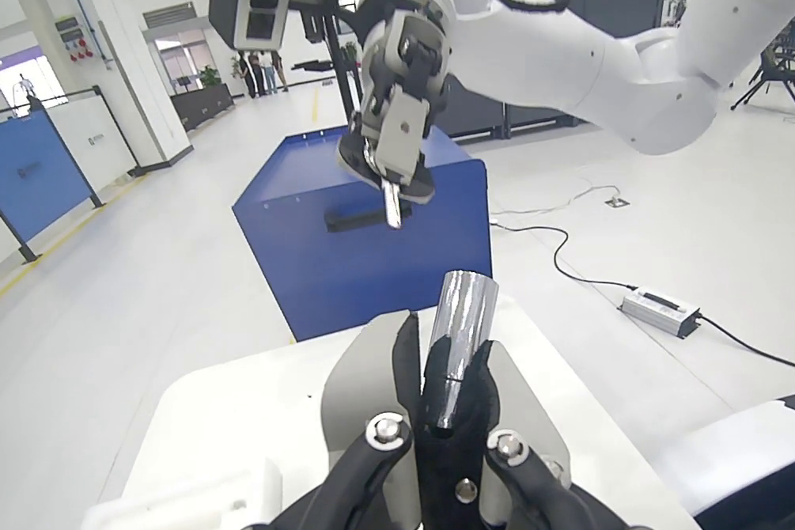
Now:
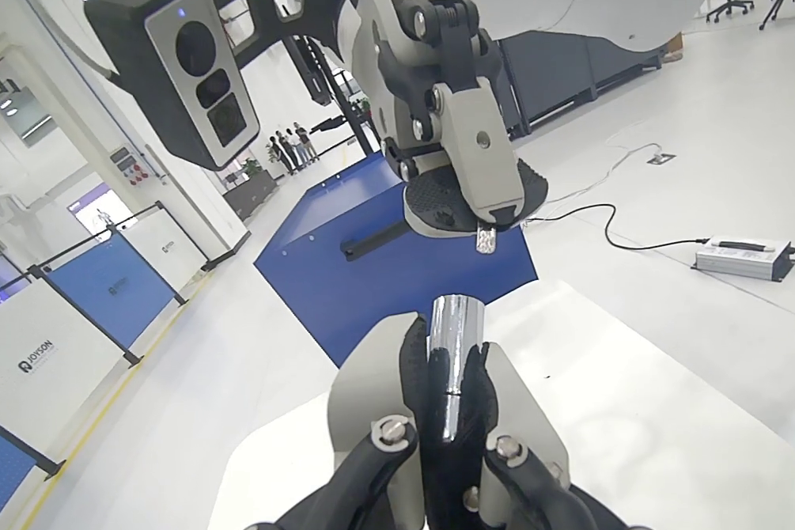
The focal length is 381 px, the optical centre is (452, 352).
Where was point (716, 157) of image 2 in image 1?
[661, 216]
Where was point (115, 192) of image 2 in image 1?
[50, 63]
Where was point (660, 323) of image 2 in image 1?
[580, 350]
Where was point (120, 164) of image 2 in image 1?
[64, 35]
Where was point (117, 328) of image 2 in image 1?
[18, 217]
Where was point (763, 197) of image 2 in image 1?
[689, 263]
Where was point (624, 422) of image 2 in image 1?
hidden
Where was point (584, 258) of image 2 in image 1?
[531, 274]
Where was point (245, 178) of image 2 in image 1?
[199, 86]
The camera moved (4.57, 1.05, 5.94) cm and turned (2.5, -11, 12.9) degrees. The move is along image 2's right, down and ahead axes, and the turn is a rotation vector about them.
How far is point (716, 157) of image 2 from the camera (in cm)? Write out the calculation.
Same point in image 1: (661, 216)
Lens distortion: too large to triangulate
Depth by eye ≈ 194.2 cm
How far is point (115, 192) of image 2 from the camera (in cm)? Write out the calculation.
Same point in image 1: (50, 63)
Lens distortion: too large to triangulate
Depth by eye ≈ 475.2 cm
